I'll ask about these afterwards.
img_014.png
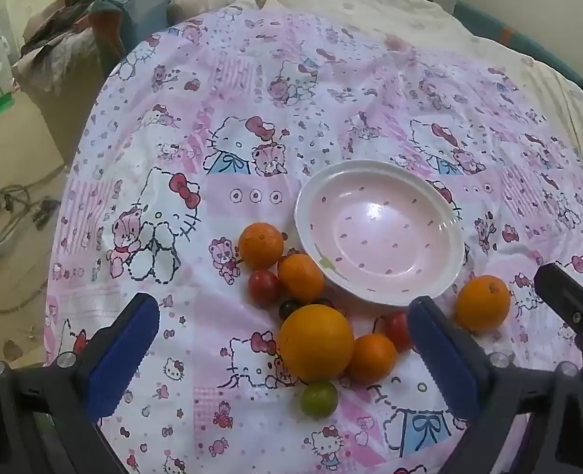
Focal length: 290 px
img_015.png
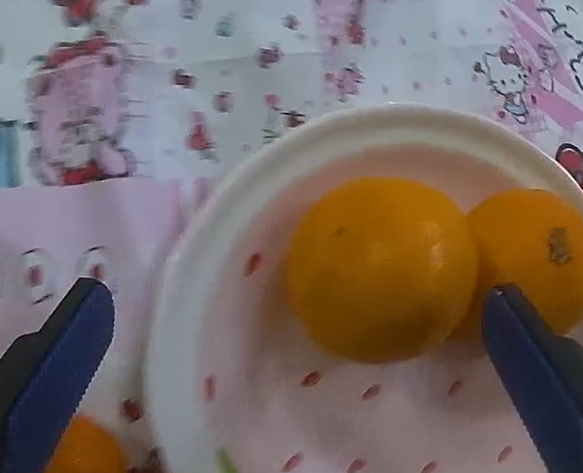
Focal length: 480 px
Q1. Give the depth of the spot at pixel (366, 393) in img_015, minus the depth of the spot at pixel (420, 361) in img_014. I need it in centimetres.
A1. -5.3 cm

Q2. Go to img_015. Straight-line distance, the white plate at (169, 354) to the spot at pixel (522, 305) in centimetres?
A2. approx. 10.5 cm

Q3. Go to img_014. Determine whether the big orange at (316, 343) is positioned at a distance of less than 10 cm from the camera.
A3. no

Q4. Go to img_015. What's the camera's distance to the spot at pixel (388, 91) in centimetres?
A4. approx. 19.6 cm

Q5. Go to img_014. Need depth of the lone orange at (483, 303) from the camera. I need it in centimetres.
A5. approx. 24.2 cm

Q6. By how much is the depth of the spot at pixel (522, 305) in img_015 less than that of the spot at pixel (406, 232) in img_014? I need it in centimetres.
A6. 23.5 cm

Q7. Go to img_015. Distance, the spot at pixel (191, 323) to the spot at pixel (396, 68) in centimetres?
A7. approx. 13.5 cm

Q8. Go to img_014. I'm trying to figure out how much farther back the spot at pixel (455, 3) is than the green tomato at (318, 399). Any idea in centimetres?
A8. approx. 83.4 cm

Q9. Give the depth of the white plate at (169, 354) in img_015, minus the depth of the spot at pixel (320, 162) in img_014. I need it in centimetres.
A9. -22.3 cm

